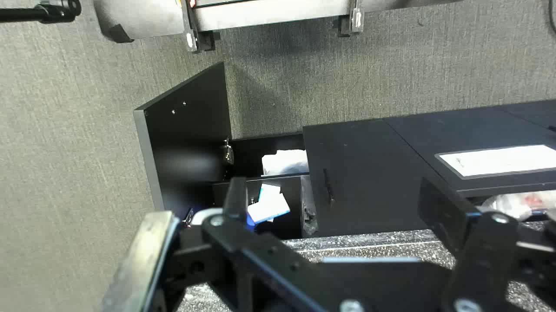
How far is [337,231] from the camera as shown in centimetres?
63.9

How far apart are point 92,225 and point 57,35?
91.3 centimetres

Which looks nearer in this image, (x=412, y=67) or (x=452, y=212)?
(x=452, y=212)

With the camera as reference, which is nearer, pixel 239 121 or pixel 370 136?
pixel 370 136

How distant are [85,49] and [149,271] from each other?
149.9 centimetres

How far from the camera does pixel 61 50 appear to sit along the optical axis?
130.2 cm

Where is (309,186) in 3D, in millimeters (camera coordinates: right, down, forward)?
(85, 82, 904)

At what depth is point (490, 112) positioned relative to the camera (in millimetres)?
1186

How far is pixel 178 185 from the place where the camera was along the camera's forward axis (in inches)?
26.97

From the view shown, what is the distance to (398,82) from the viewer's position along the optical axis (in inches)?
50.36

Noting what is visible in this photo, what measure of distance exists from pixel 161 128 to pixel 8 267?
183.6 centimetres

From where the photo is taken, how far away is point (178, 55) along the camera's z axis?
128.8 centimetres

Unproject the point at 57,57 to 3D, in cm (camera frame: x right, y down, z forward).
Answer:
(-91.5, -41.3, 131.3)

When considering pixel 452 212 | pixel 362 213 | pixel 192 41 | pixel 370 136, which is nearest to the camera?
pixel 452 212

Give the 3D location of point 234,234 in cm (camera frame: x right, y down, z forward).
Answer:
(-1.5, 2.5, 10.5)

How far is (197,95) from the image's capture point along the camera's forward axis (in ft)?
2.860

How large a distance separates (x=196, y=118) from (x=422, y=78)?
0.919m

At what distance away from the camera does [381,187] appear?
773mm

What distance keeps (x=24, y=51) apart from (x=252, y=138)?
3.281 feet

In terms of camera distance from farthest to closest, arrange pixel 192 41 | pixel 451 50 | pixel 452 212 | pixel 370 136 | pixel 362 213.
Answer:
pixel 451 50 > pixel 370 136 > pixel 362 213 > pixel 192 41 > pixel 452 212

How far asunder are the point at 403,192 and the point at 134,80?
1150 mm

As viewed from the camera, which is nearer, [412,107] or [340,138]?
[340,138]

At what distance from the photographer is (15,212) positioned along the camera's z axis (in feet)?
5.293
